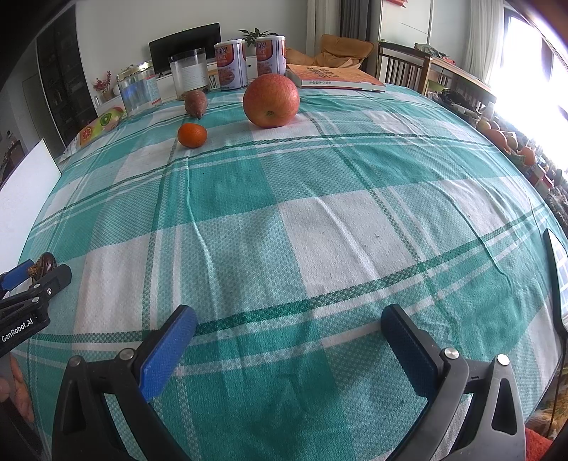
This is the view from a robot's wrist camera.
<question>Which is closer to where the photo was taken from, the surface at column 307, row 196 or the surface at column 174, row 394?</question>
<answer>The surface at column 174, row 394</answer>
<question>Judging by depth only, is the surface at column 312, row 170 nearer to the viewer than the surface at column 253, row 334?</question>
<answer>Nope</answer>
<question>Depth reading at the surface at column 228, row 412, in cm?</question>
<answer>Approx. 7.8 cm</answer>
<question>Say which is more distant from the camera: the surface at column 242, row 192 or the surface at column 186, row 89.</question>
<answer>The surface at column 186, row 89</answer>
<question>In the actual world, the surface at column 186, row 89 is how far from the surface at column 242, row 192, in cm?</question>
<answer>Approx. 39.5 cm</answer>
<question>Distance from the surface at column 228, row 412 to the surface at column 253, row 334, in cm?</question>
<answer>Approx. 4.4 cm</answer>
